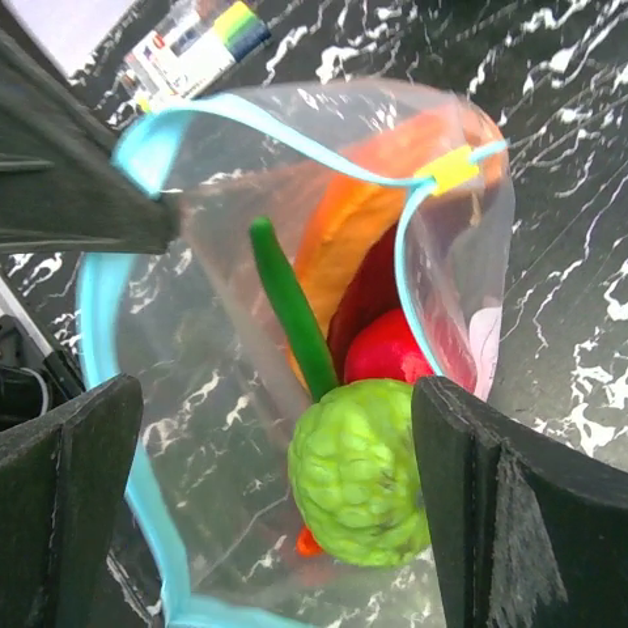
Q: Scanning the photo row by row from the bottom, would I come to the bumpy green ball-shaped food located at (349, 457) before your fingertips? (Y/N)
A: Y
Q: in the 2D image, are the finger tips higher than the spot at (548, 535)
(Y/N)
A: Y
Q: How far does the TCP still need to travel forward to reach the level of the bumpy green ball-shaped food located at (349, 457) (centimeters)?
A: 1.0 cm
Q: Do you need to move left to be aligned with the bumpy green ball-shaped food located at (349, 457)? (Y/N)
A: N
